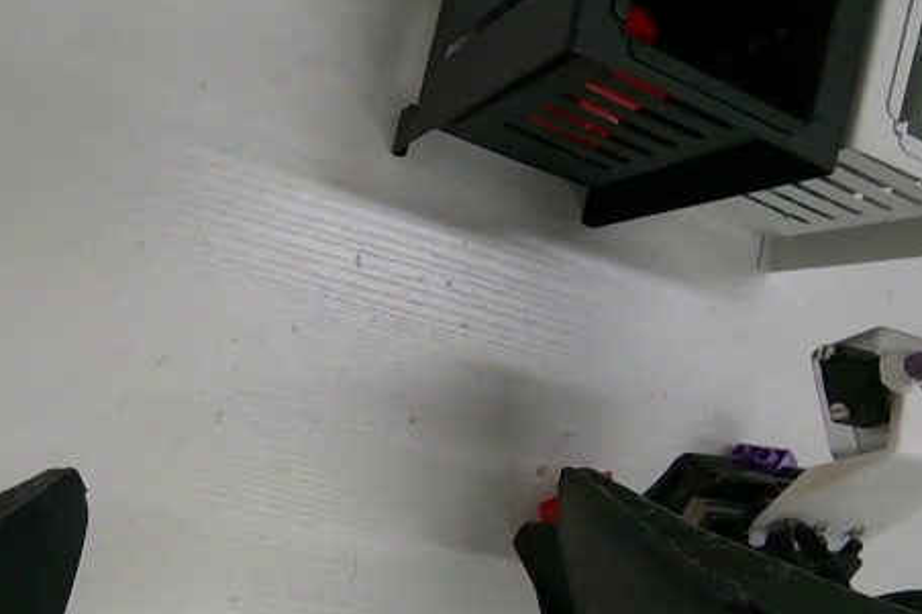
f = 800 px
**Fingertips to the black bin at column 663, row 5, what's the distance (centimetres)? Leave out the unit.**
28.0

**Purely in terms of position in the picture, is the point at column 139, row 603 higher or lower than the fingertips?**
lower

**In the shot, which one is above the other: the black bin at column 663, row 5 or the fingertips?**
the black bin at column 663, row 5

